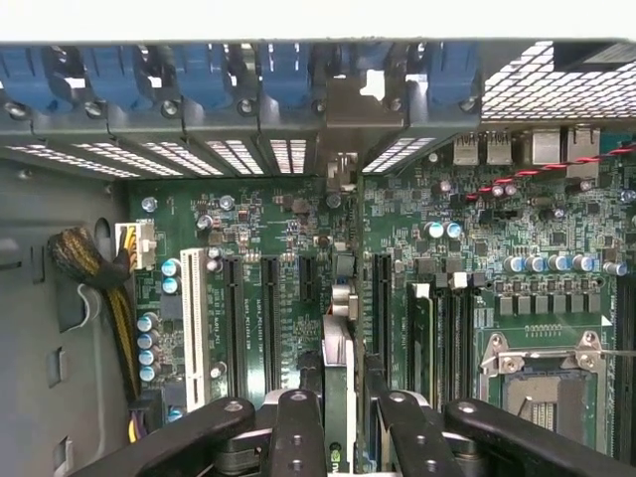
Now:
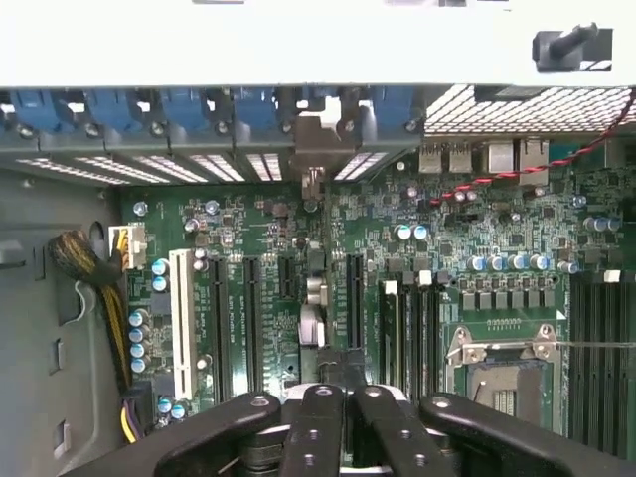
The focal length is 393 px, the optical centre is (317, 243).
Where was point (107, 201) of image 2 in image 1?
[114, 196]
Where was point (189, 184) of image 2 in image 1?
[202, 177]
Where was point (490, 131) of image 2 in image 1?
[537, 118]
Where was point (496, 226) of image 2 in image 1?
[535, 223]
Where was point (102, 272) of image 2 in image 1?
[108, 274]
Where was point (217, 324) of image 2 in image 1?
[232, 329]
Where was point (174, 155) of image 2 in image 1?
[188, 140]
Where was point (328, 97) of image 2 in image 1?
[370, 71]
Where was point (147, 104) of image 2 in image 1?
[158, 79]
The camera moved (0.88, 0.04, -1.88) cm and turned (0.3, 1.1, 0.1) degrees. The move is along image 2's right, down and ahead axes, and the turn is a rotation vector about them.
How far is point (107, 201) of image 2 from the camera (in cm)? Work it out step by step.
Match in image 1: (114, 196)
Lens distortion: small
With the camera's turn undone = (114, 196) rotated by (-0.3, -1.1, -0.1) degrees = (104, 198)
Shift in x = 104 - 107 = -3 px, too small to triangulate
Depth by eye ≈ 22.1 cm
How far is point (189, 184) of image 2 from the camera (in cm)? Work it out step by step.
Match in image 1: (202, 177)
Lens distortion: small
With the camera's turn undone = (202, 177) rotated by (-0.3, -1.1, -0.1) degrees = (194, 179)
Shift in x = 194 - 189 = 5 px, too small to triangulate
Depth by eye ≈ 22.4 cm
